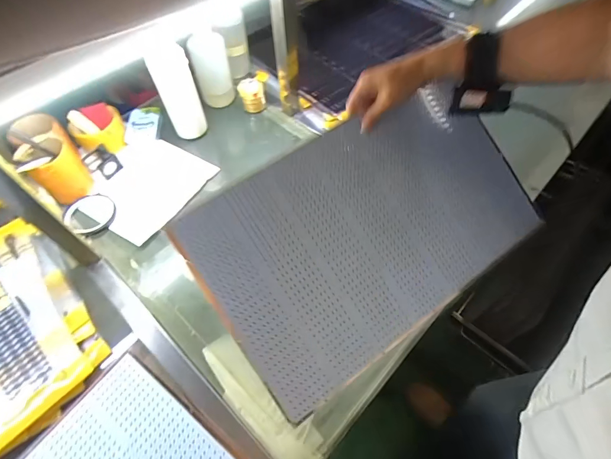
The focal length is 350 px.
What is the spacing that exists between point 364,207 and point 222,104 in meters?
0.48

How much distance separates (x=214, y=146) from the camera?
83.6 centimetres

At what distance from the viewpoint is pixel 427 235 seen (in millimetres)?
529

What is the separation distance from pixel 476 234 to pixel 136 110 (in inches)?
28.71

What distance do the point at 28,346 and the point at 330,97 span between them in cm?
72.0

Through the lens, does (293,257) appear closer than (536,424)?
No

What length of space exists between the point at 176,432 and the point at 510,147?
704 mm

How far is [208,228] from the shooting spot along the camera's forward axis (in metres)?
0.46

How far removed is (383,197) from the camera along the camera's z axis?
51.2 cm

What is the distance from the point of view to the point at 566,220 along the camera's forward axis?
1104 millimetres

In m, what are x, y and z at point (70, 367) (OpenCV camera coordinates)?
(-0.331, 0.193, 0.491)

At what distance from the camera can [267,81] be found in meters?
0.86

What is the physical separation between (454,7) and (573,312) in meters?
0.97

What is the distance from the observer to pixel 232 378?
501 millimetres

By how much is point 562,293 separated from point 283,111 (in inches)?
37.08

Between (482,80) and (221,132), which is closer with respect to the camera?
(482,80)

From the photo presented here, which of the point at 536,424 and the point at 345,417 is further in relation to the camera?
the point at 345,417

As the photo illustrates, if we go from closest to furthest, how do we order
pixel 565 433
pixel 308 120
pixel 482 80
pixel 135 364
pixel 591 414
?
pixel 591 414
pixel 565 433
pixel 482 80
pixel 135 364
pixel 308 120

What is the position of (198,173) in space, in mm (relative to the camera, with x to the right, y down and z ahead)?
(-219, -114, 716)

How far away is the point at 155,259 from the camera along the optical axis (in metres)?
0.60

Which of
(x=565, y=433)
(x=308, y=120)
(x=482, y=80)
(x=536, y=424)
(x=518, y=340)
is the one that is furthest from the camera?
(x=518, y=340)

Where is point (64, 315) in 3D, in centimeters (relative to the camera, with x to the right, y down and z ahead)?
(-36.7, 13.1, 53.3)

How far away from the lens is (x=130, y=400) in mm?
475
